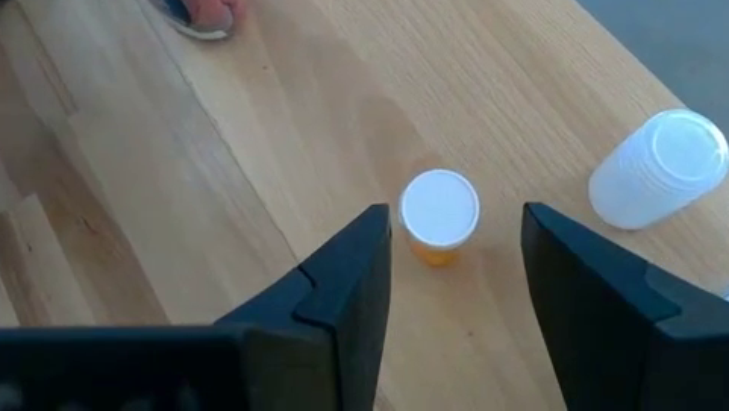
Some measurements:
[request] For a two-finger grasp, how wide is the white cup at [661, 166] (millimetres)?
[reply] 33
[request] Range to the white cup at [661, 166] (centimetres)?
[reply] 17.2
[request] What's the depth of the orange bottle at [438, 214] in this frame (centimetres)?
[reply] 16.3
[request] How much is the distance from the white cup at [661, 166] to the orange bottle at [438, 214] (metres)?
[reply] 0.080
